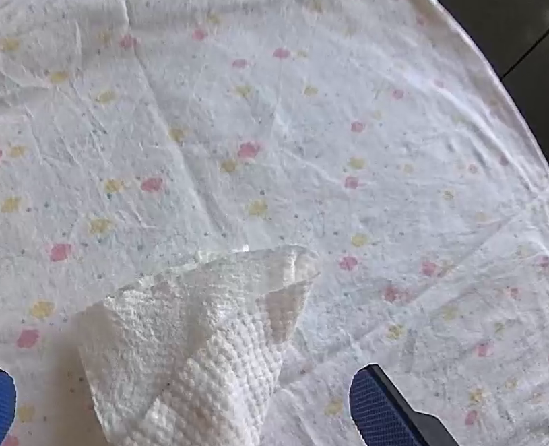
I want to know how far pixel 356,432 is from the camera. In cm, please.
I'd say 16.6 centimeters.
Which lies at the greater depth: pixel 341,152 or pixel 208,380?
Pixel 341,152 sits farther back.
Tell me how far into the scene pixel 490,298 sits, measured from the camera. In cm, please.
It's 21.9 centimeters away.
